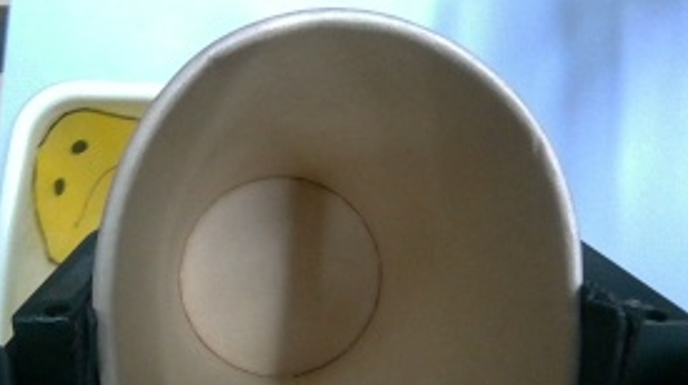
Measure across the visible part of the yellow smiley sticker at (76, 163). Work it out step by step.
True span ≈ 6.6 cm
Edge pixels: (46, 247), (96, 111)
Span in the image = √((96 - 46)² + (247 - 111)²) = 145 px
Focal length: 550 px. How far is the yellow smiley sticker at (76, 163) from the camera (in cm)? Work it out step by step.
Distance from the camera = focal length × true span / span in the image = 550 × 6.6 / 145 = 25.0 cm
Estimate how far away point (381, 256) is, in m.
0.135
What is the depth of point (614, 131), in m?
0.370
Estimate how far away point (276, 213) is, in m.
0.137
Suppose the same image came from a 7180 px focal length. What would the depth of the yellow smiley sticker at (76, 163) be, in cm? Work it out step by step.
Distance from the camera = focal length × true span / span in the image = 7180 × 6.6 / 145 = 326.8 cm
